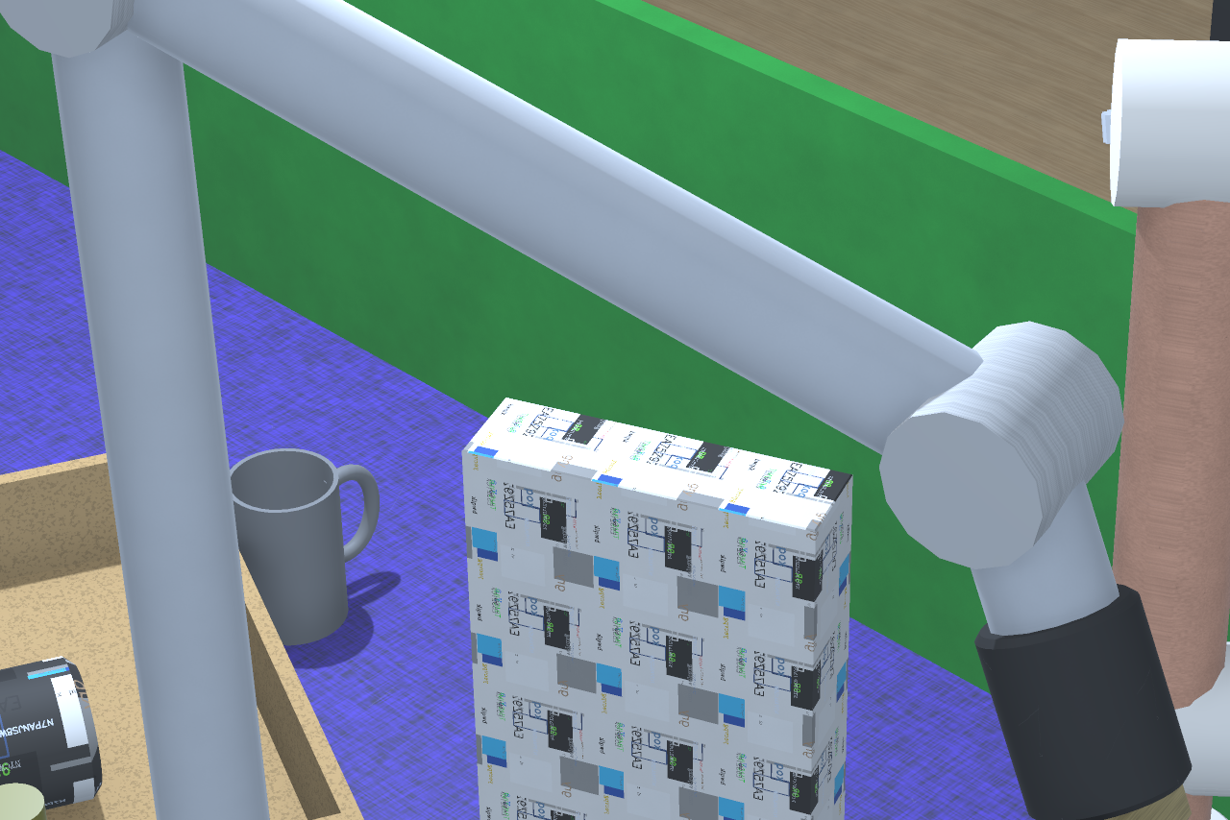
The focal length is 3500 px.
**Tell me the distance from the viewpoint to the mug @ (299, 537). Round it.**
2.1 m

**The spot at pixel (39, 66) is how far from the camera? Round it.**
2.8 m

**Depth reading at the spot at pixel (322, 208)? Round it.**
2.6 m

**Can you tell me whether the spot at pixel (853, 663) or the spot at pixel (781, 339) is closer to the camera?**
the spot at pixel (781, 339)

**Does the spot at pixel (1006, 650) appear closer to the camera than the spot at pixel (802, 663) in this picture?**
yes

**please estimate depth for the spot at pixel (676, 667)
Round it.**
1.8 m

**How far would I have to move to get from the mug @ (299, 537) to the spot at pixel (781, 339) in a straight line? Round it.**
0.8 m

